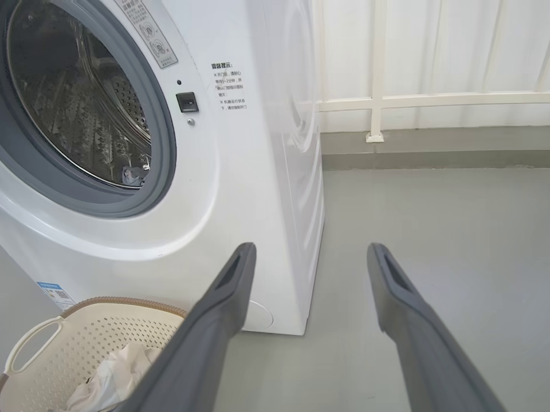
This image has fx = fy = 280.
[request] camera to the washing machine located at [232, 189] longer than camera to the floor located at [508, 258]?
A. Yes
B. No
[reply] B
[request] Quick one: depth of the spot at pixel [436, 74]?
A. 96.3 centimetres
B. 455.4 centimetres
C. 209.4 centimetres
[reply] A
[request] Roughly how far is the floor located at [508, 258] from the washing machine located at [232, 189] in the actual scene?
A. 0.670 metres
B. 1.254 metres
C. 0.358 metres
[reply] A
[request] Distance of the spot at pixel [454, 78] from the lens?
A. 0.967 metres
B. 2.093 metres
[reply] A
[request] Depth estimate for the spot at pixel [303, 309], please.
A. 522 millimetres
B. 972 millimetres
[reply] A
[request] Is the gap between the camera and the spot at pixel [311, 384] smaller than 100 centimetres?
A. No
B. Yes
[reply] B
